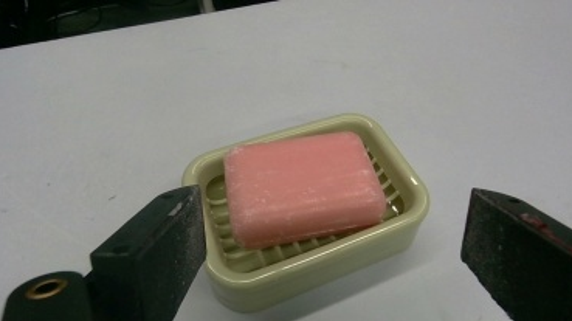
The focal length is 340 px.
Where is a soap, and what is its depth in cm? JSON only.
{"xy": [304, 191], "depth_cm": 16.2}
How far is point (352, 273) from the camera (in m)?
0.187
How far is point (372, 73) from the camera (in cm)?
28.6
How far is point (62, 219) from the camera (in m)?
0.200
